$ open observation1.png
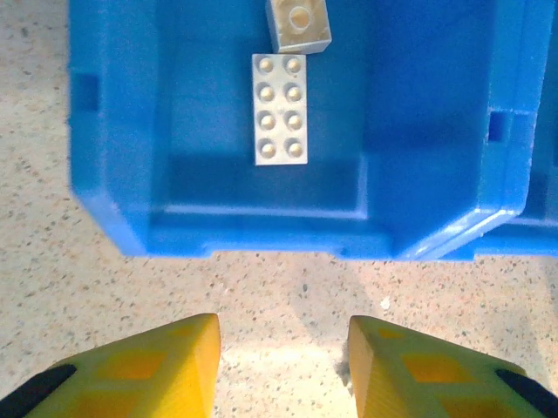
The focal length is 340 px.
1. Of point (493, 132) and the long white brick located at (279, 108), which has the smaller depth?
Point (493, 132).
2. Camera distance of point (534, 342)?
27.6 cm.
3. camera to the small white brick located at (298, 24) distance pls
19.4 cm.
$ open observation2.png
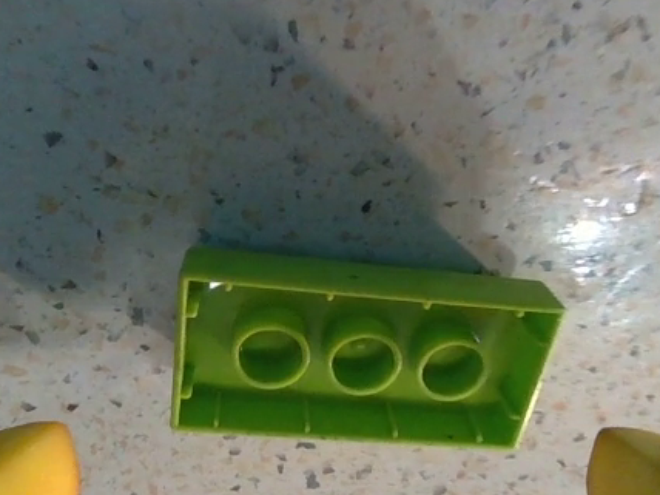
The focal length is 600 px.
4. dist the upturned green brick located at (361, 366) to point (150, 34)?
6.5 cm.
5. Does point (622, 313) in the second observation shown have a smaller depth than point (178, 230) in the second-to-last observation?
Yes.
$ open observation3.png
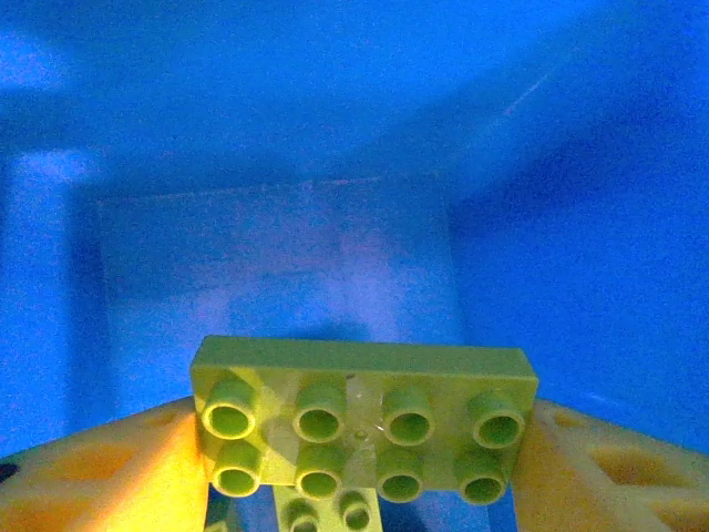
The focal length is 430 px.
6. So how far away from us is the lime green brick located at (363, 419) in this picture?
8.0 cm.
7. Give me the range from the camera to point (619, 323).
9.7 cm.
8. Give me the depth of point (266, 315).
15.0 cm.
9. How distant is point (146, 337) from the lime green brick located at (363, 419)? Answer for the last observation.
9.5 cm.
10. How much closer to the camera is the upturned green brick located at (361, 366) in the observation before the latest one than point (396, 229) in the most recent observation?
5.1 cm.
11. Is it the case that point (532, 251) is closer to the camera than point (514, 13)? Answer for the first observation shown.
No.
